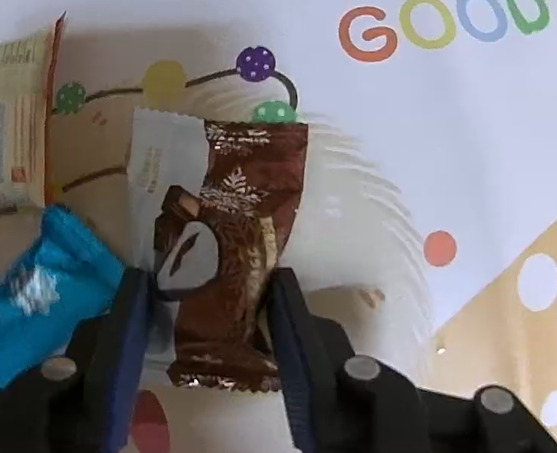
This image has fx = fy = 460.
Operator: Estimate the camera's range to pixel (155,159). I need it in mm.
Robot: 125mm
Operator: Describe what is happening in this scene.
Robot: The dark fingers of a gripper are positioned on either side of a brown and white packet. A shiny blue wrapper and part of a beige packet are at the left. They are on a pale surface printed with colorful dots and letters.
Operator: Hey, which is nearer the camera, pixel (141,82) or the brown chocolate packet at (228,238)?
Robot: The brown chocolate packet at (228,238)
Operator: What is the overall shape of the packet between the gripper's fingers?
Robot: Roughly rectangular
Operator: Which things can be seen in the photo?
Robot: Brown and white packet, blue wrapper, beige packet, gripper fingers, printed surface
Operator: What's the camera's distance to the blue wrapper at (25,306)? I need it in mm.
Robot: 119mm
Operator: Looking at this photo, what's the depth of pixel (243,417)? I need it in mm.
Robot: 131mm
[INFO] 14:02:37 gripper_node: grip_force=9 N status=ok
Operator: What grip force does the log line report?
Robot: The log line reports a grip force of 9 N.
